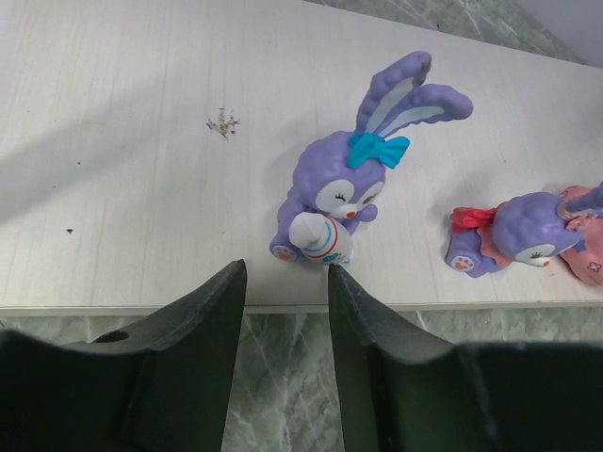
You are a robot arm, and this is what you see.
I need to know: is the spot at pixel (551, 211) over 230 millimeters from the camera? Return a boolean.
False
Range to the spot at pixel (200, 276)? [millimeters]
150 millimeters
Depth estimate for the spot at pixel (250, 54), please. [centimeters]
20.7 centimeters
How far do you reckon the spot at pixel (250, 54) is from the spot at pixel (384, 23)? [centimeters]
10.7 centimeters
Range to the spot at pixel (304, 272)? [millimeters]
163 millimeters
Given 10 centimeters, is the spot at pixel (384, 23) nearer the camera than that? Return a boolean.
False
